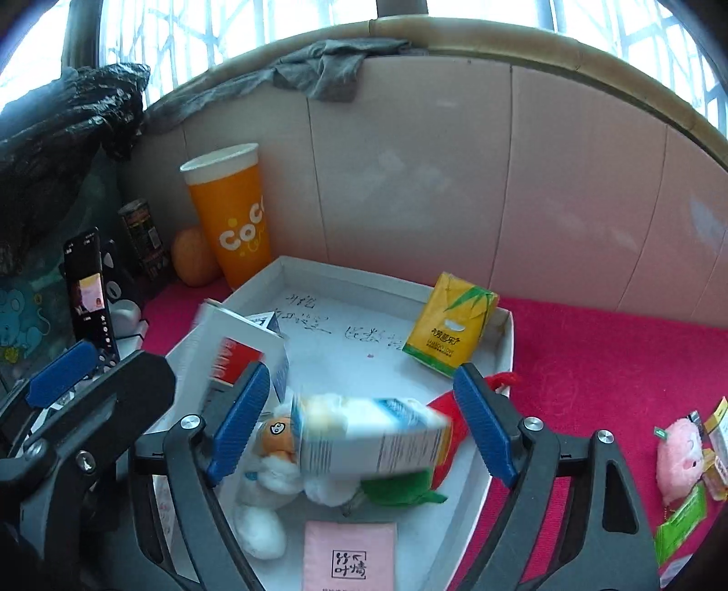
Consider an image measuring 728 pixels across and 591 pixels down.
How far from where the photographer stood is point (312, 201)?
30.0 cm

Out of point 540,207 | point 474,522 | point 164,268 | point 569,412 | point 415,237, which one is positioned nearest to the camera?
point 474,522

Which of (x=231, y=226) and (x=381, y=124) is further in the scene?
(x=231, y=226)

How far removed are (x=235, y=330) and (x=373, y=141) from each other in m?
0.215

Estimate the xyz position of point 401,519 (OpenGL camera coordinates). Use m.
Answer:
(0.026, -0.140, -0.134)

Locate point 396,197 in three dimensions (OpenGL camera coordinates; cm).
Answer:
(3.7, 10.2, -27.1)

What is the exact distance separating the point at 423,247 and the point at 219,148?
0.918 ft

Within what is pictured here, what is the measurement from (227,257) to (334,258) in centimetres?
12.8

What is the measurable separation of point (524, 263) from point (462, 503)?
24.5 centimetres

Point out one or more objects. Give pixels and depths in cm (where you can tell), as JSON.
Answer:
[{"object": "white tray", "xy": [494, 359], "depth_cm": 22.7}, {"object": "yellow tissue pack", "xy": [450, 325], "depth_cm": 20.6}, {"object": "blue medicine box", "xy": [372, 439], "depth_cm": 10.3}, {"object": "pink booklet", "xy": [347, 557]}, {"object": "white plush toy", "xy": [273, 472], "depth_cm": 11.7}]

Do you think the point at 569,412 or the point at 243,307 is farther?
the point at 243,307

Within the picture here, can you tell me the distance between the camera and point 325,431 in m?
0.099

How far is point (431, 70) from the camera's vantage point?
0.183m

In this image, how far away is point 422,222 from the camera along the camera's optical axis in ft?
0.920

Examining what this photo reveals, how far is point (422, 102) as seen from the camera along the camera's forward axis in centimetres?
20.6

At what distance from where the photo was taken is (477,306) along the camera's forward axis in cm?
19.9

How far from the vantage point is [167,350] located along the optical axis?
25.6 cm

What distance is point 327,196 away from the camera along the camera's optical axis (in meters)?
0.293
